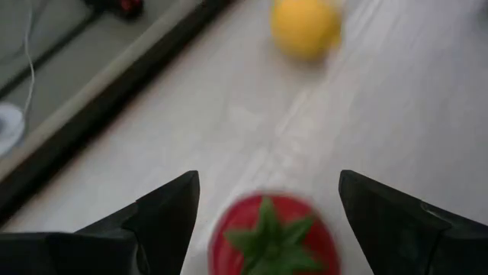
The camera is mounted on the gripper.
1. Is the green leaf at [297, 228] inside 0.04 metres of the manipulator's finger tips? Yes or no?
Yes.
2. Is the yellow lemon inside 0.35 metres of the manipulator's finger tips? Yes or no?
Yes.
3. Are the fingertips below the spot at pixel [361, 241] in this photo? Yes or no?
No.
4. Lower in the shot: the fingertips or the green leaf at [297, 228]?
The green leaf at [297, 228].
